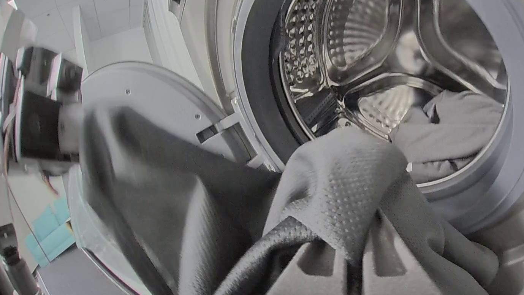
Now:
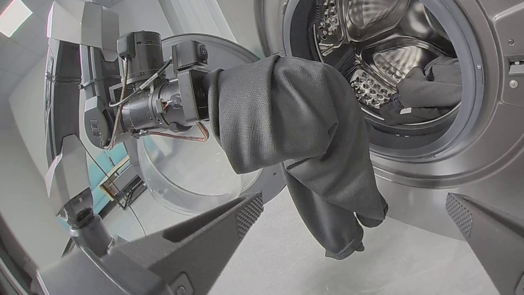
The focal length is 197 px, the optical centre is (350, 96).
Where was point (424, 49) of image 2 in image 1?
[417, 89]
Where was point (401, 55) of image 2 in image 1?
[390, 99]
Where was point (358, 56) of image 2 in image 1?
[340, 103]
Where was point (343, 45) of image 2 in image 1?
[323, 90]
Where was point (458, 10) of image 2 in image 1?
out of view
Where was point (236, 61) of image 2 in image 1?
[178, 97]
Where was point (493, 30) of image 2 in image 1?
out of view
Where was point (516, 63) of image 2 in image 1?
out of view
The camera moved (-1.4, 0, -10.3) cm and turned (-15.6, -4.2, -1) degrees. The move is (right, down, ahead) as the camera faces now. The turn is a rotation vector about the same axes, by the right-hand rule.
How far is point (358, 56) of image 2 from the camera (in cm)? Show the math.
Match in image 1: (340, 103)
Lens distortion: small
With the camera's turn undone = (340, 103) rotated by (15.6, 4.2, 1) degrees = (355, 48)
Shift in y = 48 − 56 = -8 px, too small to triangulate
Estimated depth ≈ 62.8 cm
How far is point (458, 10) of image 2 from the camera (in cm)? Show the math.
Match in image 1: out of view, so can't triangulate
Estimated depth ≈ 15.4 cm
